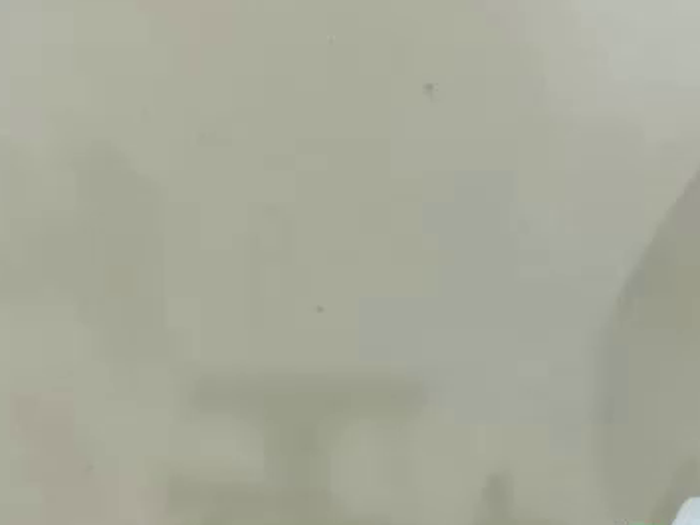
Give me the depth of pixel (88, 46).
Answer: 27.0 centimetres.
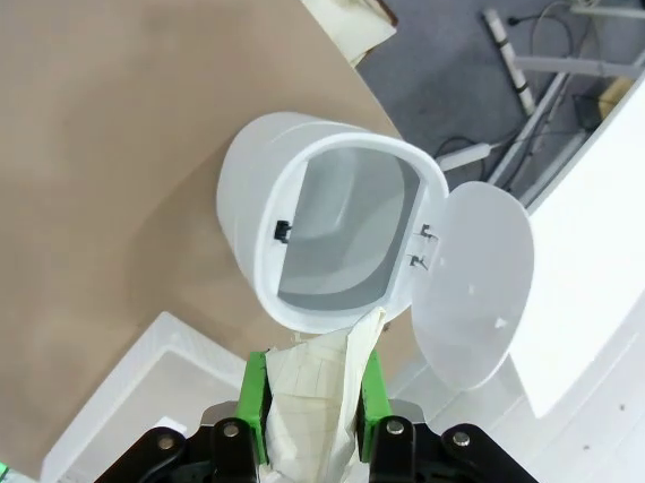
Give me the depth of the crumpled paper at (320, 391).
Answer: 12.0 centimetres.
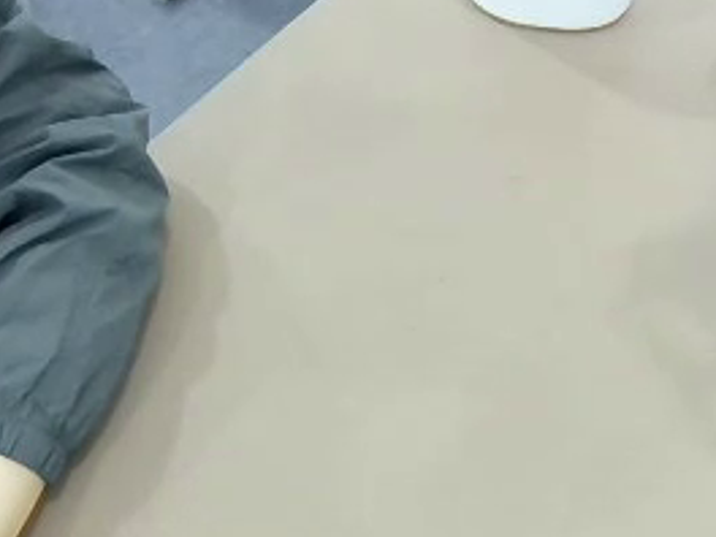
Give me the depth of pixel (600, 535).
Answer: 49.8 centimetres.
